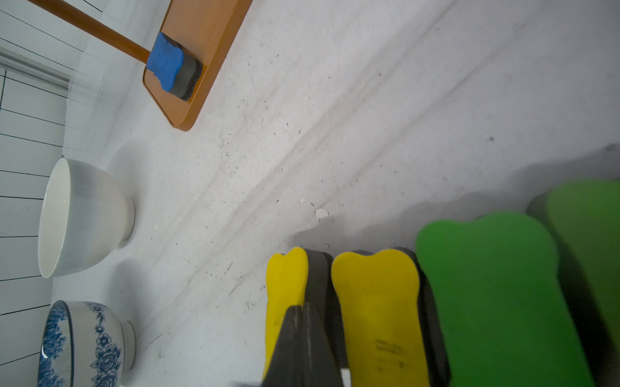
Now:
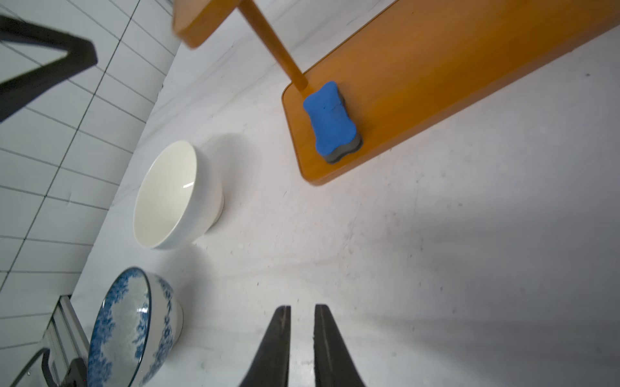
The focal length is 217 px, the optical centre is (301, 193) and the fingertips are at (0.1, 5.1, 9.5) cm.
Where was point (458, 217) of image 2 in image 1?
[279, 64]
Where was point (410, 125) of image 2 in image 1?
[225, 25]
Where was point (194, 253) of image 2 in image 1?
[126, 268]
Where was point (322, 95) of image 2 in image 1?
[156, 48]
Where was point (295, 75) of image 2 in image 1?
[139, 53]
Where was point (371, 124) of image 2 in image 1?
[203, 46]
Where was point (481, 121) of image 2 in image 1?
out of view
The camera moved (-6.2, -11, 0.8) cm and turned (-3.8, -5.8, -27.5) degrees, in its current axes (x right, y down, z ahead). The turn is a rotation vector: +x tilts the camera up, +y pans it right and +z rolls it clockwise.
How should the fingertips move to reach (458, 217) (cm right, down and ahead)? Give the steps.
Same point in image 1: (279, 64)
Lens distortion: small
Without the rotation = (279, 64) rotated by (3.8, 5.8, 27.5) degrees = (368, 53)
Parallax in y = 53 - 217 = -164 px
Pixels from centre = 53 - 193 = -140 px
Depth = (focal length × move down - pixels from centre × move ahead) / parallax = (217 × (-11) - (-140) × 0.8) / (-164) = (-2387 - (-112)) / (-164) = -2275 / (-164) = 13.9 cm
Right of the camera = (x - centre x) × depth / focal length = (458 - 301) × 13.9 / 217 = 10.1 cm
Down from the camera = (y - centre y) × depth / focal length = (217 - 193) × 13.9 / 217 = 1.5 cm
Offset = (right, down, depth) - fingertips = (10.1, 1.5, 13.9) - (0.1, 5.1, 9.5) = (10.0, -3.6, 4.4) cm
Between the fingers? no
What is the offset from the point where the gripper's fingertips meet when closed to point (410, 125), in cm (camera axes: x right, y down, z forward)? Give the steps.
Same point in image 1: (225, 25)
Lens distortion: small
Without the rotation = (225, 25) rotated by (3.8, 5.8, 27.5) degrees = (337, -9)
Parallax in y = -9 - 125 = -134 px
Pixels from centre = -9 - 193 = -202 px
Depth = (focal length × move down - pixels from centre × move ahead) / parallax = (217 × (-11) - (-202) × 0.8) / (-134) = (-2387 - (-161.6)) / (-134) = -2225.4 / (-134) = 16.6 cm
Right of the camera ≈ 8.3 cm
Down from the camera ≈ -4.9 cm
Offset = (right, down, depth) - fingertips = (8.3, -4.9, 16.6) - (0.1, 5.1, 9.5) = (8.2, -10.0, 7.1) cm
Between the fingers? no
